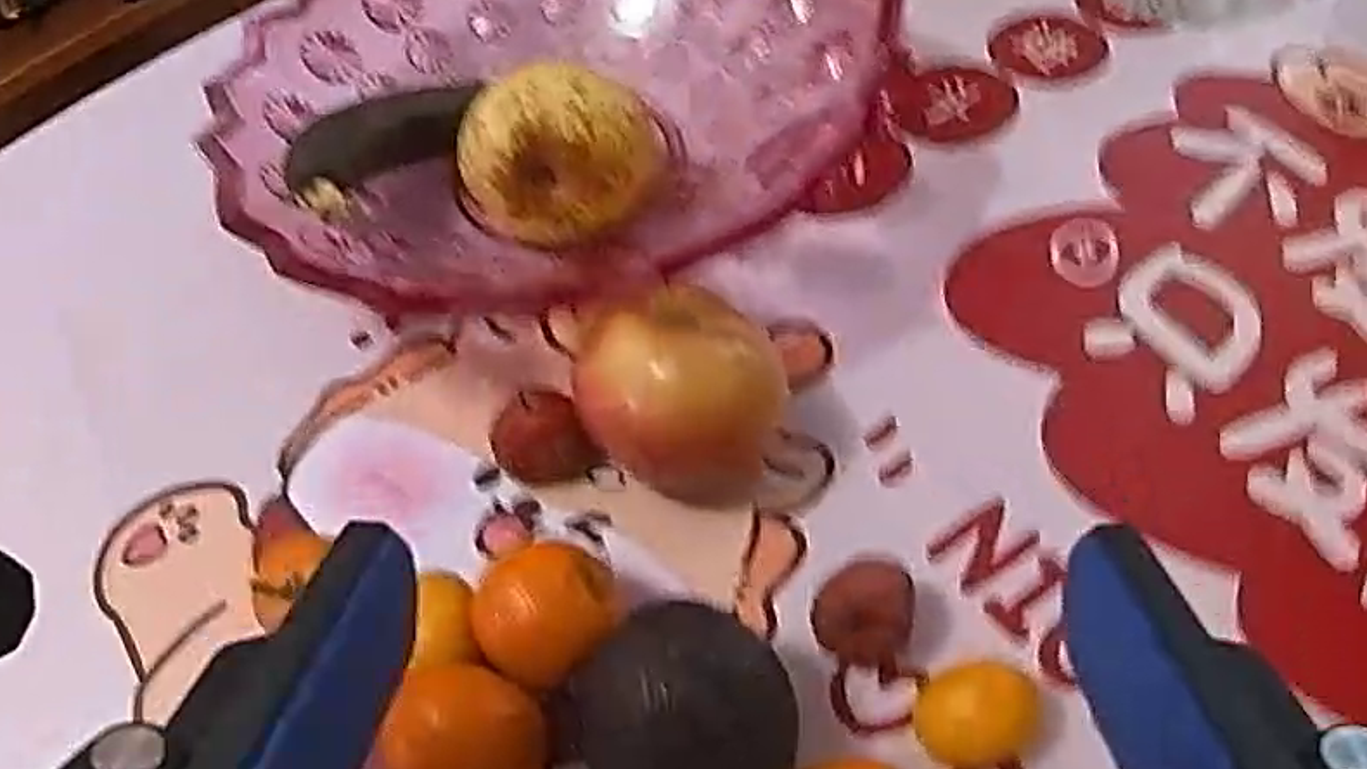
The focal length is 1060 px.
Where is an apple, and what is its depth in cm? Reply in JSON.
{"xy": [680, 388], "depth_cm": 30.1}
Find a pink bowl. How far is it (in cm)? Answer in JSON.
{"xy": [564, 33], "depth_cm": 48.2}
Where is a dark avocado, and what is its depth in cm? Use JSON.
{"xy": [694, 752], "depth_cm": 23.5}
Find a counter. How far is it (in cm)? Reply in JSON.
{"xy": [80, 380], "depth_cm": 37.5}
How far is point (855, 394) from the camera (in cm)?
36.1
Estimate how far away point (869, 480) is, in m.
0.34
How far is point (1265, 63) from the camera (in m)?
0.48
